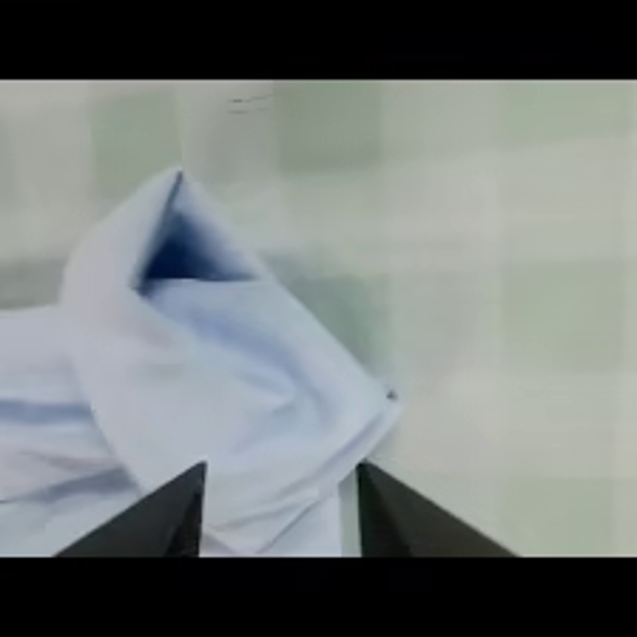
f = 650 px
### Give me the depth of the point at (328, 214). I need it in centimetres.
That's 24.1 centimetres.

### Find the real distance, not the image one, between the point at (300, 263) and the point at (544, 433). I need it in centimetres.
They're about 10.9 centimetres apart.

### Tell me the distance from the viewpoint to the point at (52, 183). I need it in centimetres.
About 27.2 centimetres.

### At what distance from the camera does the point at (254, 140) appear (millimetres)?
The depth is 242 millimetres.

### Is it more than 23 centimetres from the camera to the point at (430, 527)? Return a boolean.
false

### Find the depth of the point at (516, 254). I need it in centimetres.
Estimated at 22.5 centimetres.

